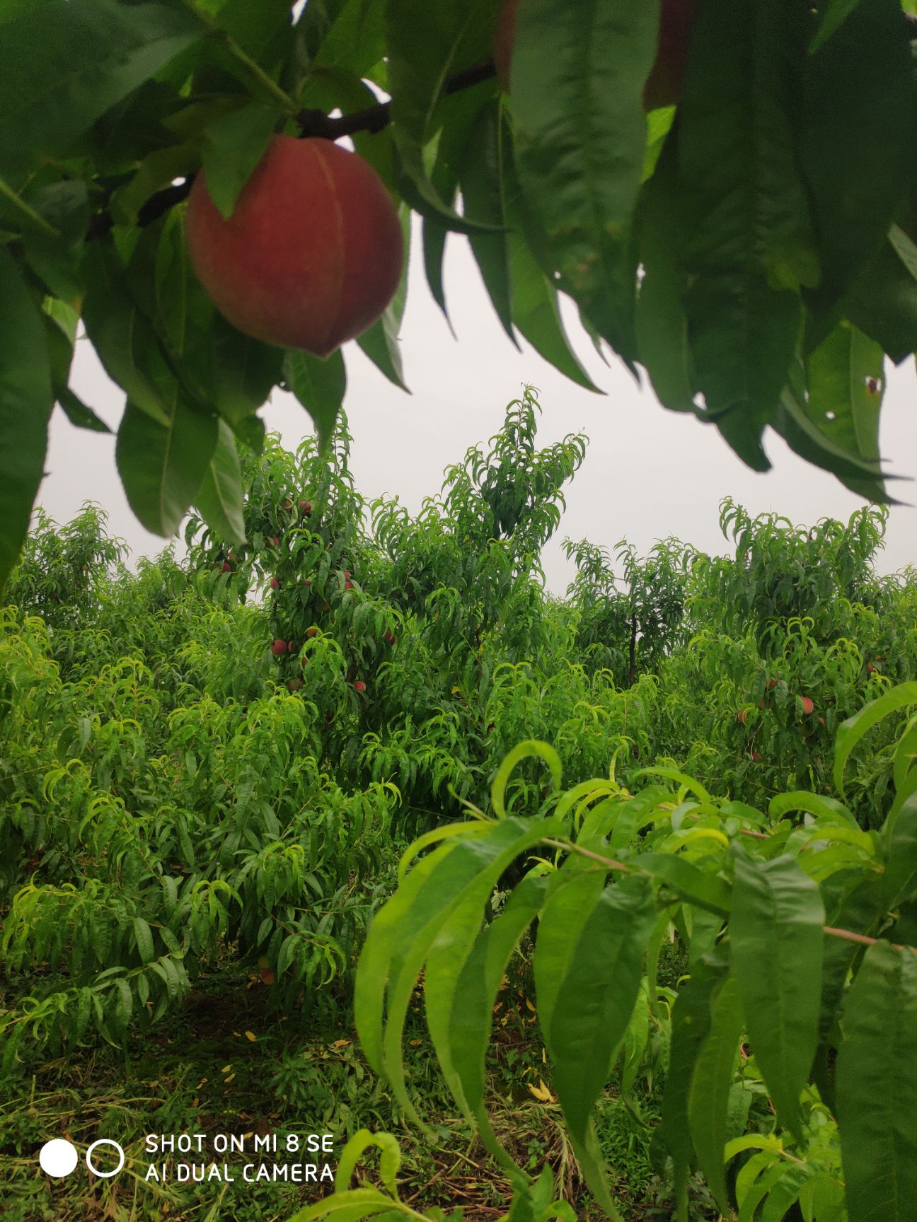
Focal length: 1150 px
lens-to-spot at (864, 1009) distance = 17.4 inches
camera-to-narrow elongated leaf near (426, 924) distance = 18.2 inches
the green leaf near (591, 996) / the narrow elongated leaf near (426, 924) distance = 2.8 inches
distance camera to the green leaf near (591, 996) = 17.1 inches
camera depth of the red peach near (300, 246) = 13.2 inches
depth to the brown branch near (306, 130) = 14.4 inches
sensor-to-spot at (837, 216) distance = 12.6 inches
